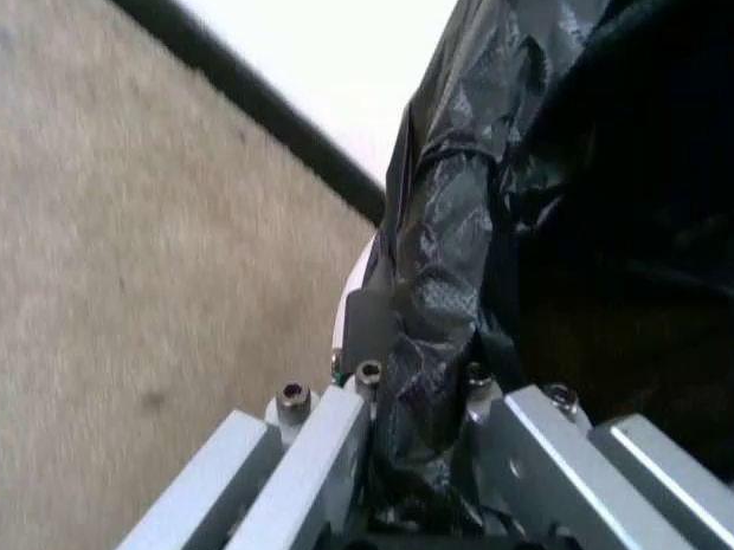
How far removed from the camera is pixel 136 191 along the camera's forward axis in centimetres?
40.3

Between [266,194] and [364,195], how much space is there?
0.142m

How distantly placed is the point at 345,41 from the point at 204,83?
19.5 centimetres

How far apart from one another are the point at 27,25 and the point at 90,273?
0.729ft

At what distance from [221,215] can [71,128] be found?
0.156m

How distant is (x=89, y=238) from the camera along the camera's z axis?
1.184 ft

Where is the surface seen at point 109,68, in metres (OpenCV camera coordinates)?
(-0.292, -0.176, 0.435)

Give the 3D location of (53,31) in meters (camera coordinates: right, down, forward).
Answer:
(-0.336, -0.196, 0.413)

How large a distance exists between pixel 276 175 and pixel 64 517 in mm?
350

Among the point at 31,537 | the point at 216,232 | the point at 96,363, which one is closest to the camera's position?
the point at 31,537

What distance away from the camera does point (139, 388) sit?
1.113ft

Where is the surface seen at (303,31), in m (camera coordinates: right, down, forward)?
(-0.073, -0.214, 0.451)

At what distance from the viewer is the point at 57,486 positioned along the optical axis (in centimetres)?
28.4

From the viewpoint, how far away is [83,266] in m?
0.350

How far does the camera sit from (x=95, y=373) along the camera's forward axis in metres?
0.326

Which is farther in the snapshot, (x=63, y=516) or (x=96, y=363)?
(x=96, y=363)

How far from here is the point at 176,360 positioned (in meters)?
0.367

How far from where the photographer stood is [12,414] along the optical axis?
11.29 inches

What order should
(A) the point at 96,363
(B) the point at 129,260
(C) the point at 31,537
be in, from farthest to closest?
(B) the point at 129,260
(A) the point at 96,363
(C) the point at 31,537

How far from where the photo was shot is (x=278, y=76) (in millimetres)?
490

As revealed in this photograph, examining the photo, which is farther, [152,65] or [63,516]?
[152,65]

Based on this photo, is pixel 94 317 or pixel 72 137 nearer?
pixel 94 317

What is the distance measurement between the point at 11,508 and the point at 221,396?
15.6 cm
